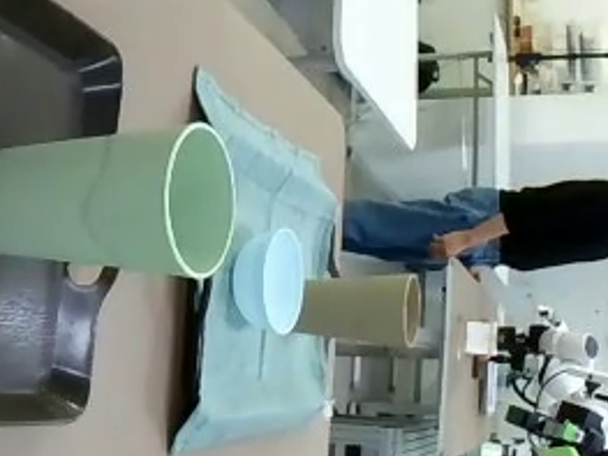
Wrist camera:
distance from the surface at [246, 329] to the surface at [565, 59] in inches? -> The distance is about 153.5 inches.
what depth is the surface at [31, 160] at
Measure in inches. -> 19.7 inches or so.
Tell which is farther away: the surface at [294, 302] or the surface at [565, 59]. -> It would be the surface at [565, 59].
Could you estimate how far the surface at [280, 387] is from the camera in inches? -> Its depth is about 42.4 inches.
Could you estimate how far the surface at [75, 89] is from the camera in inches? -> Depth: 27.9 inches.
